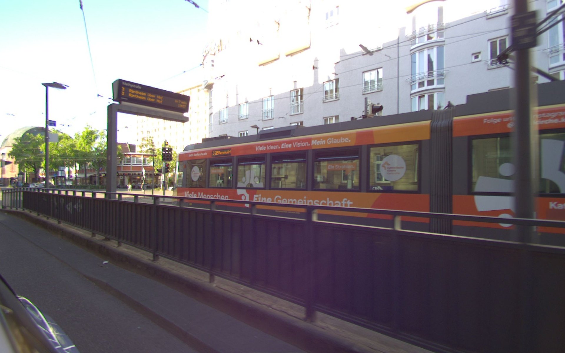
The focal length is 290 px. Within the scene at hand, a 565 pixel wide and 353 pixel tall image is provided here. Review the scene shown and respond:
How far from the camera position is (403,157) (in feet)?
23.9

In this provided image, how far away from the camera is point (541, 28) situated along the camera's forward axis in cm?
156

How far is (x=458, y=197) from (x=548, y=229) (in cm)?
155

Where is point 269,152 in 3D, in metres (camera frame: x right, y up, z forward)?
(-0.32, 0.77, 10.29)

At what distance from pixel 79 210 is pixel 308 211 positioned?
6024mm

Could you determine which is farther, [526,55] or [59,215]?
[59,215]

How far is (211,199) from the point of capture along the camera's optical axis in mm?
12274

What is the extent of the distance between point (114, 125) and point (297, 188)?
5375 mm

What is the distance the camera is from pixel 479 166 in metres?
6.27

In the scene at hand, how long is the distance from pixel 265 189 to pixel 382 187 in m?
4.10

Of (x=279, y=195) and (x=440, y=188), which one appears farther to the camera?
(x=279, y=195)

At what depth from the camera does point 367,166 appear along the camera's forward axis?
7.90 meters

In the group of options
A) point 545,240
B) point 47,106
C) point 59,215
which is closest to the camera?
point 545,240

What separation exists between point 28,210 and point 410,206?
44.6ft

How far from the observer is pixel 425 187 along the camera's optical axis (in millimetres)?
6928

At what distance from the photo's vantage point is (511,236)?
582 centimetres

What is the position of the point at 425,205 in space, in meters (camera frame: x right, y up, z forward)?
(3.47, -0.69, 6.91)

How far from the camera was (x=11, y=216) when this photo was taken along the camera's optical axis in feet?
41.0

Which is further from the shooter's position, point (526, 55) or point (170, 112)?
point (170, 112)

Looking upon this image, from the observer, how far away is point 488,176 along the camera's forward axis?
6149mm

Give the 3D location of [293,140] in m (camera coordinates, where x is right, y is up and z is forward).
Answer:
(0.49, 1.11, 9.59)

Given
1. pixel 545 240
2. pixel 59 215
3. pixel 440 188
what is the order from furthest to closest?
pixel 59 215 → pixel 440 188 → pixel 545 240

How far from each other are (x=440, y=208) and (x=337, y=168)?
9.12 feet
